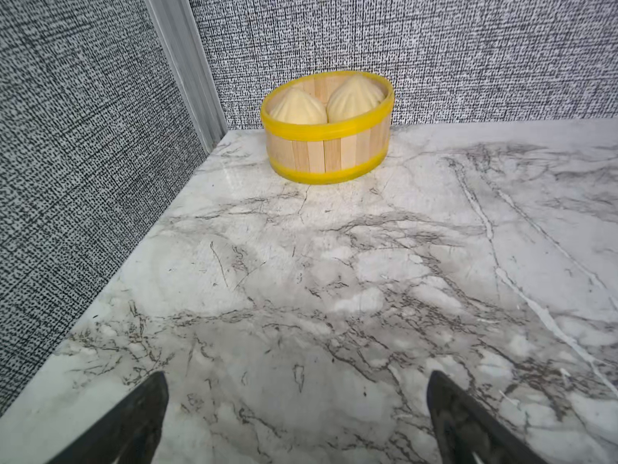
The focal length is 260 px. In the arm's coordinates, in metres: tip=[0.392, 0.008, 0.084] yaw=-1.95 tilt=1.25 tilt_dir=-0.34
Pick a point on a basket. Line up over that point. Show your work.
Basket: pixel (317, 153)
Spot straight below the gripper: (308, 428)
Error right in the image ~ 0.024 m
Error up in the image ~ 0.218 m
Image right, in the arm's axes = (cos(yaw), sin(yaw)) = (cos(-1.95), sin(-1.95)) = (-0.370, -0.929)
Image up, in the arm's axes = (-sin(yaw), cos(yaw)) = (0.929, -0.370)
Move = error right * image right + error up * image up = 0.024 * (-0.370, -0.929) + 0.218 * (0.929, -0.370) = (0.194, -0.103) m
New position = tip + move = (0.392, 0.008) + (0.194, -0.103) = (0.586, -0.095) m
Length of the move = sqrt(0.194**2 + (-0.103)**2) = 0.220 m
Lined up before moving (within 0.02 m)? 0.220 >= 0.02, so no
